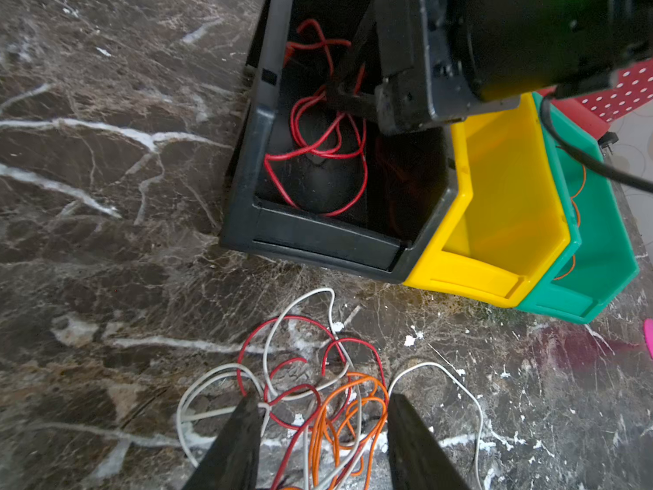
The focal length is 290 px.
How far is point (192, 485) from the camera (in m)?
0.06
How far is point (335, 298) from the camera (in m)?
0.20
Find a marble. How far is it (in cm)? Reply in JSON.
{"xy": [80, 298], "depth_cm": 13.8}
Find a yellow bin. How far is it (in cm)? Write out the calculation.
Pixel: (499, 239)
Endpoints: (476, 299), (534, 103)
Span in pixels = √((534 - 476)² + (299 - 103)²) = 204 px
Actual span ≈ 17.5 cm
Depth = focal length · actual span / span in pixels = 290 · 17.5 / 204 = 24.9 cm
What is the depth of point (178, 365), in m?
0.15
